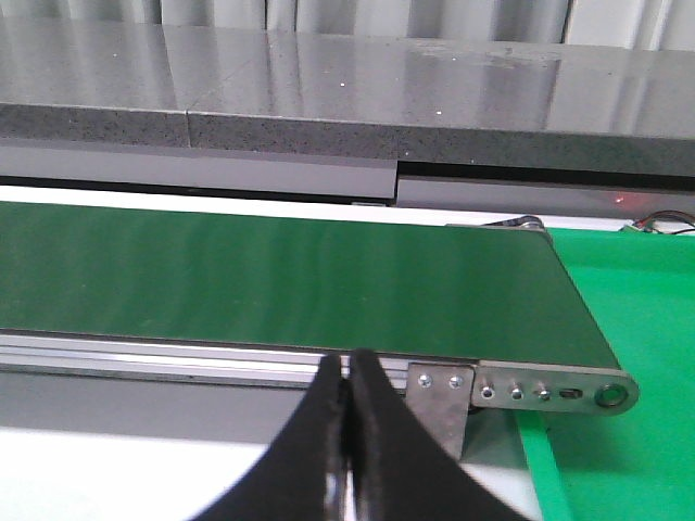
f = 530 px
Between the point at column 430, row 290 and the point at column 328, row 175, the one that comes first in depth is the point at column 430, row 290.
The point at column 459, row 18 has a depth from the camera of 109.2 centimetres.
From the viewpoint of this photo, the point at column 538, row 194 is 58.7 centimetres away.
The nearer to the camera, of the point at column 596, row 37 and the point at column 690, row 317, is the point at column 690, row 317.
